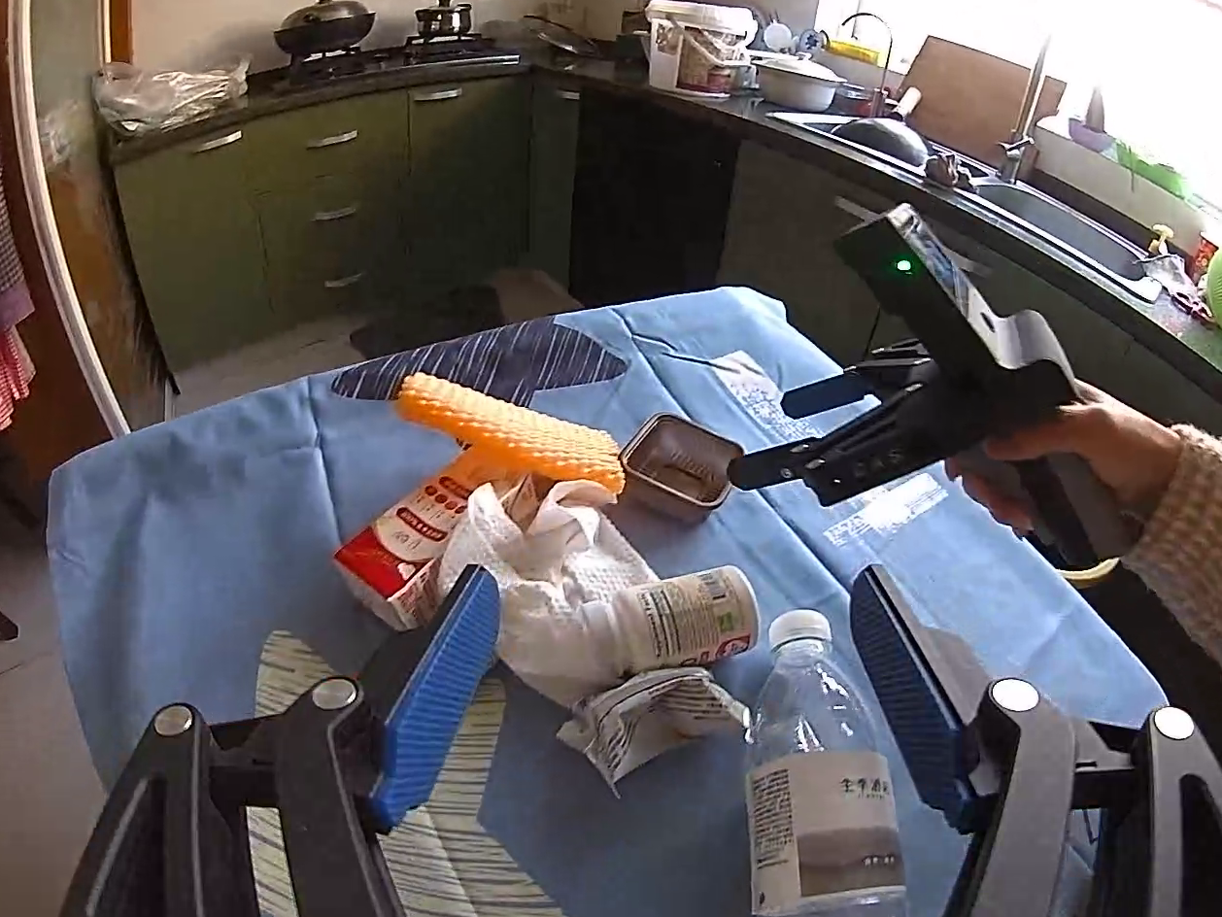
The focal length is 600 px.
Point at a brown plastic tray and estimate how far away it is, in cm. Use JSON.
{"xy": [679, 465], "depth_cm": 40.6}
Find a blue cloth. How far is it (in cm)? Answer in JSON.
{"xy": [193, 528], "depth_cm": 29.7}
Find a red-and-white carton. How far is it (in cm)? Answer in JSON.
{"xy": [392, 553], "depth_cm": 28.2}
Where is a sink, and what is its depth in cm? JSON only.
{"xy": [1068, 227], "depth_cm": 97.0}
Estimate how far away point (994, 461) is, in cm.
26.1
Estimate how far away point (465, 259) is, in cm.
183.1
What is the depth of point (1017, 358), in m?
0.225
